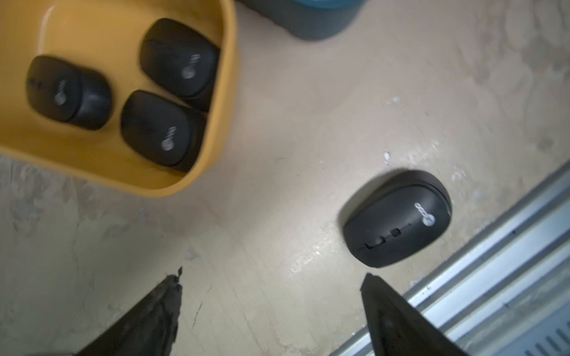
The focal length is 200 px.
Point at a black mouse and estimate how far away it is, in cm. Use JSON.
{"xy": [402, 217], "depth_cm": 17.1}
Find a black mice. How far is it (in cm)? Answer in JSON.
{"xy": [179, 56], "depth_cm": 17.0}
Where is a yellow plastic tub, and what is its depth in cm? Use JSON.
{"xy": [92, 32], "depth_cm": 20.4}
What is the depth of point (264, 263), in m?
0.21
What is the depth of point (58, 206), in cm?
22.9
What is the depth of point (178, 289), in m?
0.10
